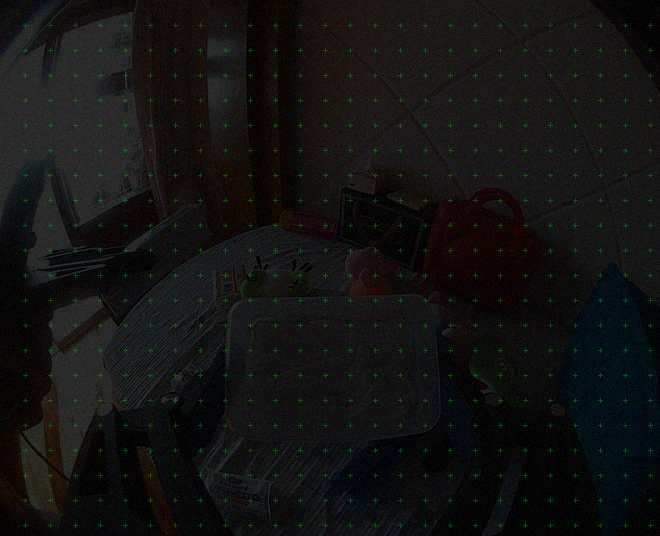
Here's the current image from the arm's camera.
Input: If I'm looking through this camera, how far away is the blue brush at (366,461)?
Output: 31.5 cm
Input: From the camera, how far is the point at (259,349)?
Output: 9.9 cm
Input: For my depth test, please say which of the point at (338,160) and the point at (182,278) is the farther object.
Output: The point at (338,160)
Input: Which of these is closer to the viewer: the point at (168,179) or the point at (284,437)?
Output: The point at (284,437)
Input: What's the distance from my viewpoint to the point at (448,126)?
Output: 54.5 cm
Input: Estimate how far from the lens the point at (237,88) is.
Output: 70.5 cm
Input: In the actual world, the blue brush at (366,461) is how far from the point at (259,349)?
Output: 34.2 cm
